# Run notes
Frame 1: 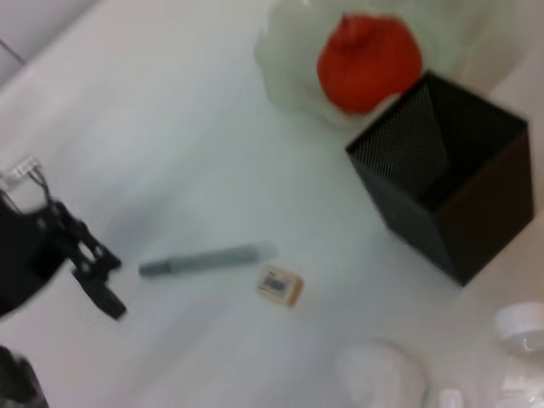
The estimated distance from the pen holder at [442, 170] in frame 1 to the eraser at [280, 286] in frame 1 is 14.9 centimeters.
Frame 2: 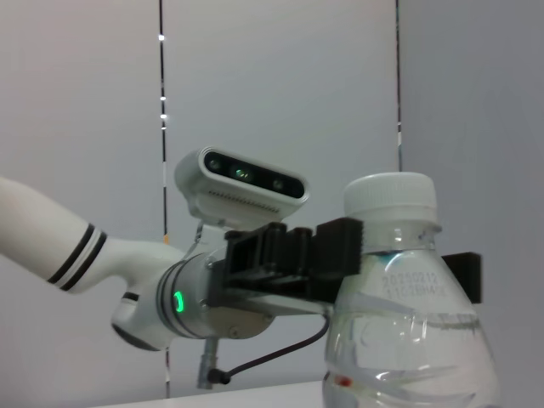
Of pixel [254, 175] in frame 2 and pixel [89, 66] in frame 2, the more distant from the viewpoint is pixel [89, 66] in frame 2.
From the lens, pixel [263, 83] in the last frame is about 86.0 centimeters away.
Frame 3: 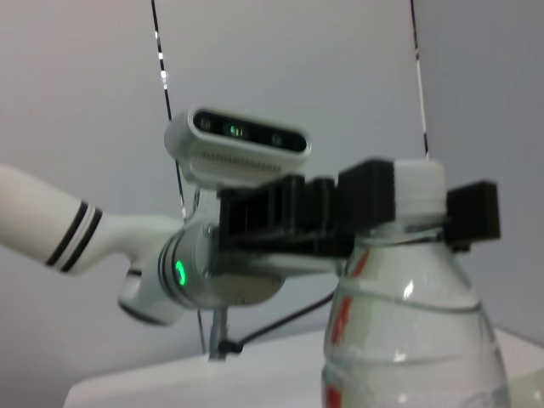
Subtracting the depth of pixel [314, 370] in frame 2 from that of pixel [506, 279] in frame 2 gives -19.0 centimeters.
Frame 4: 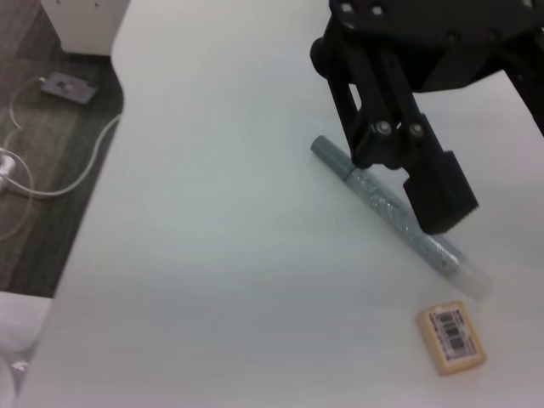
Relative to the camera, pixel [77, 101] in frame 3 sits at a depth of 74.9 centimeters.
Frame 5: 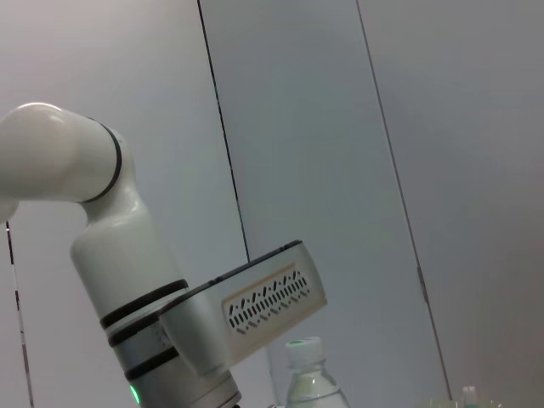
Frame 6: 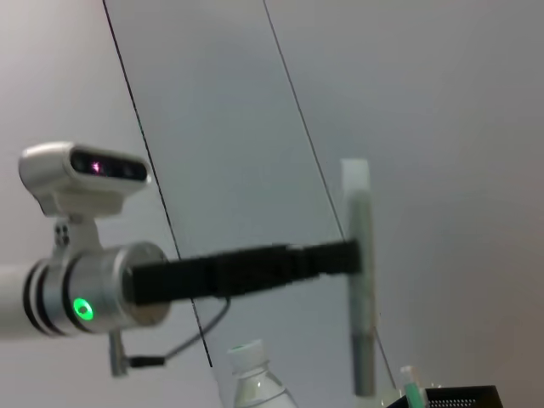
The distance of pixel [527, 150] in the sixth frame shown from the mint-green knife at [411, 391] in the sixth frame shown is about 28.8 centimeters.
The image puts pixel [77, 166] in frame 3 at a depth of 75.3 centimeters.
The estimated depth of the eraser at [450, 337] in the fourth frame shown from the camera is 25.6 centimeters.
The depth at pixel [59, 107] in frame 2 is 77.5 centimeters.
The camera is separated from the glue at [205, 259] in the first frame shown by 43.7 centimeters.
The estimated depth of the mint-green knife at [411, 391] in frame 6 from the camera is 38.5 centimeters.
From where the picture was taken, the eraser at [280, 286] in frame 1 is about 39.1 centimeters away.
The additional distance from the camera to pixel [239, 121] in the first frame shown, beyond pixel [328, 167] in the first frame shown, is 7.6 centimeters.
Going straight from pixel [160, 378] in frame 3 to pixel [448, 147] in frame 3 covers 54.7 centimeters.
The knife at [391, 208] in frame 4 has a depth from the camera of 29.5 centimeters.
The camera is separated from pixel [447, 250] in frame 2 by 79.8 centimeters.
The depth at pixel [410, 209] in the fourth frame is 29.6 centimeters.
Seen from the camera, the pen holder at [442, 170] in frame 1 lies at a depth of 38.1 centimeters.
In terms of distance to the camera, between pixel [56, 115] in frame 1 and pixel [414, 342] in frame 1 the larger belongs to pixel [56, 115] in frame 1.
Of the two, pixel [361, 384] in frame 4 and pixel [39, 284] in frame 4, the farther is pixel [39, 284] in frame 4.
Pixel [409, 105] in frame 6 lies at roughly 62.0 centimeters from the camera.
